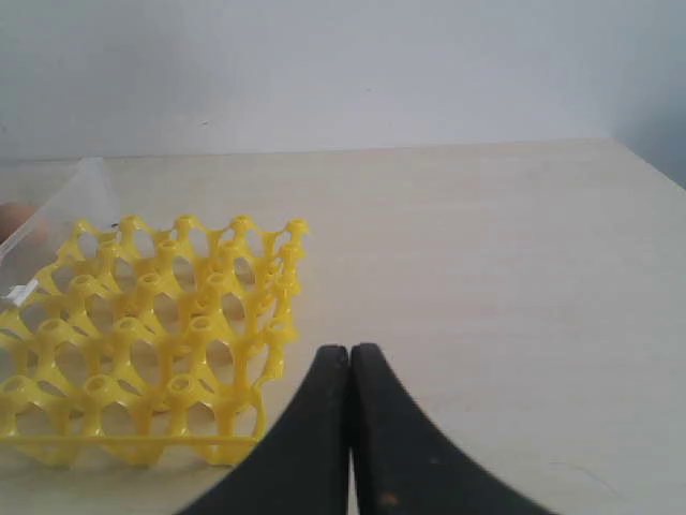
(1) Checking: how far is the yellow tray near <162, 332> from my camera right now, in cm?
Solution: 38.4
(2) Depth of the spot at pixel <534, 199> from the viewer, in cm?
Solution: 57.3
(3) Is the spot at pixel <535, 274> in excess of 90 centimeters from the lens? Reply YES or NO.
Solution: NO
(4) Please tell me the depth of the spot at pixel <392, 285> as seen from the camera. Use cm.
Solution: 44.3
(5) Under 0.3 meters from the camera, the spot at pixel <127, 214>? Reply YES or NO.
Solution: NO
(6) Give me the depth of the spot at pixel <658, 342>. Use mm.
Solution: 383
